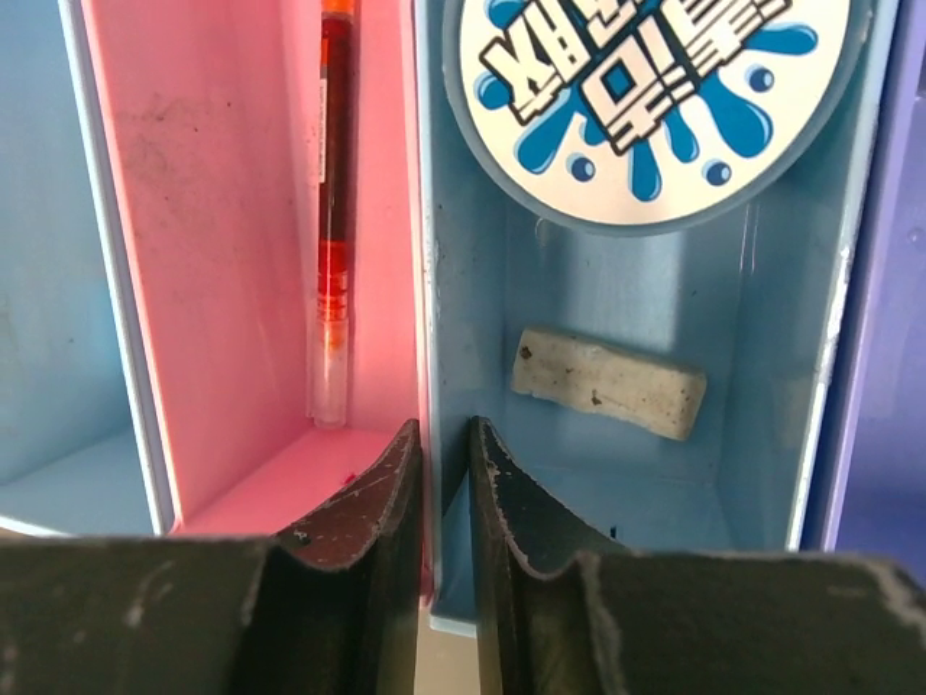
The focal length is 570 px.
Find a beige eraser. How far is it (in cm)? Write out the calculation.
Position in the image: (608, 382)
Edge pixels: (516, 356), (700, 408)
Span in the image = √((700 − 516)² + (408 − 356)²) = 191 px
True span ≈ 5.6 cm
Depth = focal length × true span ÷ span in the image = 570 × 5.6 ÷ 191 = 16.7 cm
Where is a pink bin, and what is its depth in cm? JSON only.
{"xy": [203, 217], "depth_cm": 14.6}
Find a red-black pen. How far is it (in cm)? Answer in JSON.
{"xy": [334, 217], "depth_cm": 17.8}
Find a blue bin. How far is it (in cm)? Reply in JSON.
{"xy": [637, 478], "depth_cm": 17.7}
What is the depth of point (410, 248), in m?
0.176
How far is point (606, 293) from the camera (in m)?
0.166
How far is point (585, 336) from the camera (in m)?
0.173
